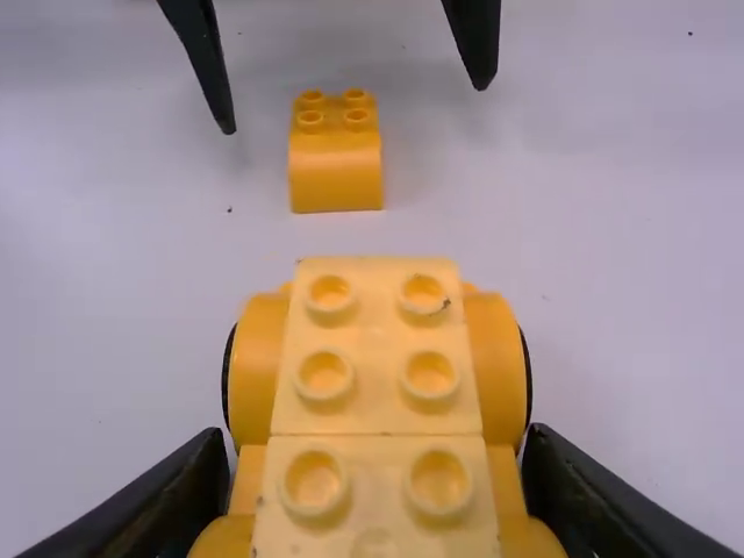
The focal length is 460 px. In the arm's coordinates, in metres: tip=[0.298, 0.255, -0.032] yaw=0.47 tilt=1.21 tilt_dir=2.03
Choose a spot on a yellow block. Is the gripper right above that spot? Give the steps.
Yellow block: at (357, 496)
Spot straight below the gripper: (376, 451)
Gap right in the image ≈ -0.004 m
Gap up in the image ≈ -0.018 m
Image right, in the arm's axes = (cos(yaw), sin(yaw)) = (cos(0.47), sin(0.47)) = (0.892, 0.453)
Image up, in the arm's axes = (-sin(yaw), cos(yaw)) = (-0.453, 0.892)
Move = gap right * image right + gap up * image up = -0.004 * (0.892, 0.453) + (-0.018) * (-0.453, 0.892) = (0.005, -0.018) m
Target = tip + move = (0.298, 0.255) + (0.005, -0.018) = (0.303, 0.237) m
Length of the move = sqrt(0.005^2 + (-0.018)^2) = 0.019 m
Lined up (within 0.02 m)? 0.019 < 0.02, so yes
